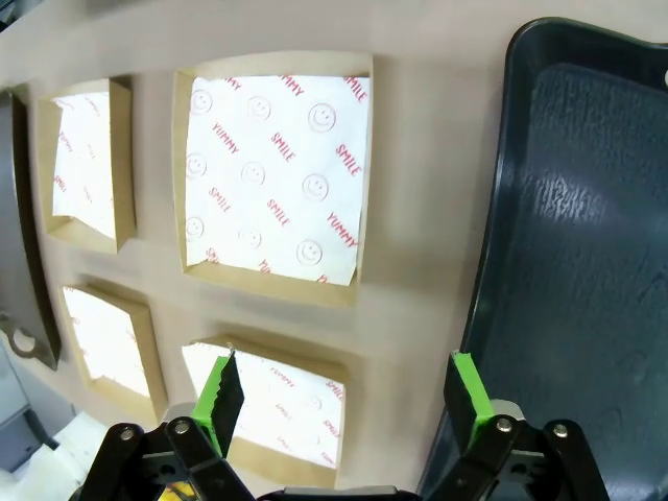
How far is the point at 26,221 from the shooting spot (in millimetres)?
352

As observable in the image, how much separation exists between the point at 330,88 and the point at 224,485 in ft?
0.69

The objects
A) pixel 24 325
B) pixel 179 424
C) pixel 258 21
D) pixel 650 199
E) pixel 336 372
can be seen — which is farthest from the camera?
pixel 24 325

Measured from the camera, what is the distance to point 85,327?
35.1 cm

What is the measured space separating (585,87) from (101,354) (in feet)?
1.63

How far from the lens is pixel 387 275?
0.793ft

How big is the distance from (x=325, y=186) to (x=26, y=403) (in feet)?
15.75

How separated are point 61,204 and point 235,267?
0.23 metres

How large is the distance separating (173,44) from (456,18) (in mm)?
203

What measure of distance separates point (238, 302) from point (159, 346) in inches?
4.87

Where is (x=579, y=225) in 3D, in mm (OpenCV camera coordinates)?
(142, -20, 187)

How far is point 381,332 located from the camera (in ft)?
0.84

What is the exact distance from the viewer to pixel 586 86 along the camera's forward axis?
0.532 ft

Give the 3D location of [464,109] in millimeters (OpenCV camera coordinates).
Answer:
(74, -85, 194)

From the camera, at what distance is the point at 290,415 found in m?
0.31

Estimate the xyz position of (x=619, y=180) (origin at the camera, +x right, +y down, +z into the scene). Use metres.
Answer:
(0.164, -0.046, 0.171)

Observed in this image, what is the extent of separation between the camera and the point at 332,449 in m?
0.31

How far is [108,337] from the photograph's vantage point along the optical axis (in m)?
0.35

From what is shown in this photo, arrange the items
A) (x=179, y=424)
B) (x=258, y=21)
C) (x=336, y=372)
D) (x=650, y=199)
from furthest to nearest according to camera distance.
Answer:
(x=336, y=372), (x=258, y=21), (x=650, y=199), (x=179, y=424)

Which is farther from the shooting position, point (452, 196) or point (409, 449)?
point (409, 449)

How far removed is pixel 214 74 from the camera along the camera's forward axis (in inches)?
8.91

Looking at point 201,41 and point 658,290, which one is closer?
point 658,290

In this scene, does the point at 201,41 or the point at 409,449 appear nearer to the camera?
the point at 201,41
